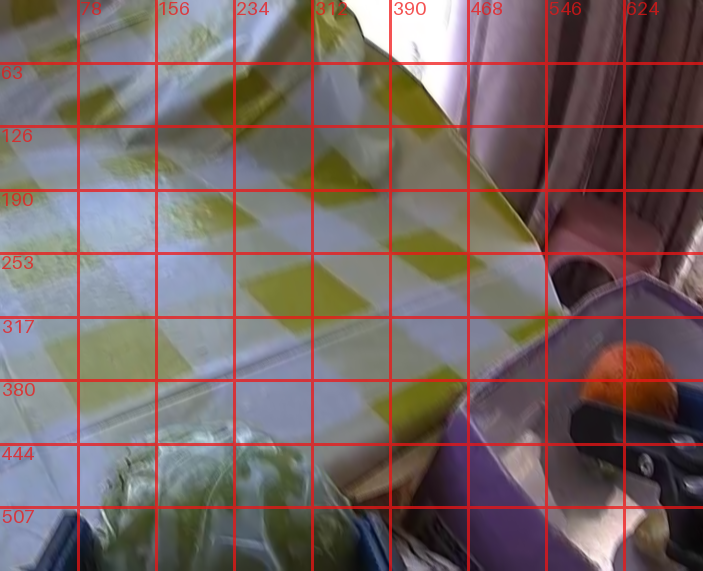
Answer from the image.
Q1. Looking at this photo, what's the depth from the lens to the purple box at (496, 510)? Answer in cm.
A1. 23

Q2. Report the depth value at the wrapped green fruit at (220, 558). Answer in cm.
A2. 8

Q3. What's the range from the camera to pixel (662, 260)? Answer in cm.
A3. 154

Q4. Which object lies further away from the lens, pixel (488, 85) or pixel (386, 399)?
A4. pixel (488, 85)

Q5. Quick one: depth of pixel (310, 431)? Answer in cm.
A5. 24

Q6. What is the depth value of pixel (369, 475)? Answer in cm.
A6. 24

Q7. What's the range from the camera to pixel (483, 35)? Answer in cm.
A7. 108

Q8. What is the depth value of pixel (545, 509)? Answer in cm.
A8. 36

